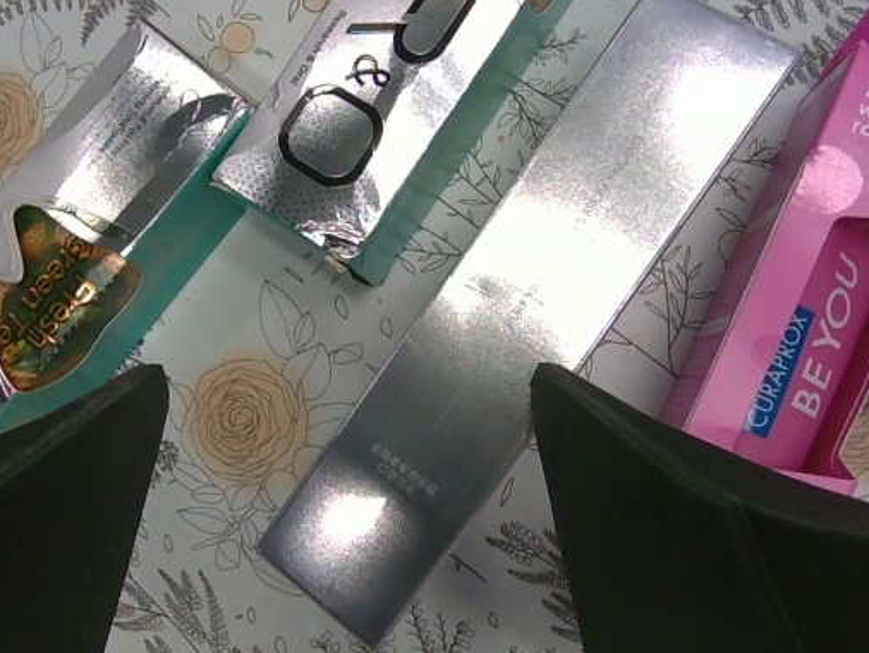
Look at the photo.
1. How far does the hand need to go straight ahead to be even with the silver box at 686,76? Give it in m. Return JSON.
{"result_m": 0.056}
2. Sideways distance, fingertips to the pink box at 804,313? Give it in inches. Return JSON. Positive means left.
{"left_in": -4.2}
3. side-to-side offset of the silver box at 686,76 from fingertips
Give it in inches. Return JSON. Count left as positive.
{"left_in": -3.1}
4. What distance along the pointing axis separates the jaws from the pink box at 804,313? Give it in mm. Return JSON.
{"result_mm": 16}
